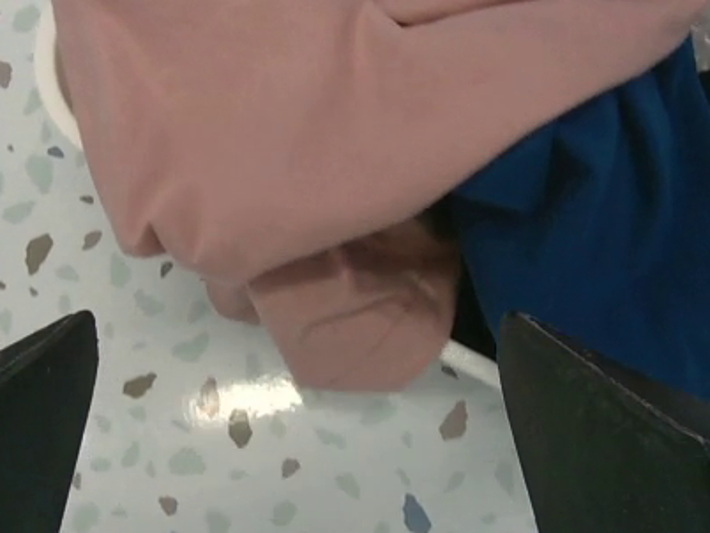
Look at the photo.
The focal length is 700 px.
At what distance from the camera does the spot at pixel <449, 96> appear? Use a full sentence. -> In this image, the depth of the spot at pixel <449, 96> is roughly 0.252 meters.
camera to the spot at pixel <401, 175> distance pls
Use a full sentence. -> The range from the camera to the spot at pixel <401, 175> is 0.250 meters.
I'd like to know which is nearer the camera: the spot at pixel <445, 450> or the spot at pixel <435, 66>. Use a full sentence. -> Out of the spot at pixel <445, 450> and the spot at pixel <435, 66>, closest to the camera is the spot at pixel <435, 66>.
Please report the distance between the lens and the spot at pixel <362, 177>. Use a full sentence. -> The distance between the camera and the spot at pixel <362, 177> comes out to 0.253 meters.
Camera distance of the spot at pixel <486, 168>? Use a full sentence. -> The picture puts the spot at pixel <486, 168> at a depth of 0.250 meters.
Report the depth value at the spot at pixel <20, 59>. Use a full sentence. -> In this image, the depth of the spot at pixel <20, 59> is roughly 0.422 meters.
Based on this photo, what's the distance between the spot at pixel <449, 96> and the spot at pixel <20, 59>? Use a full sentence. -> The 3D distance between the spot at pixel <449, 96> and the spot at pixel <20, 59> comes to 0.308 meters.
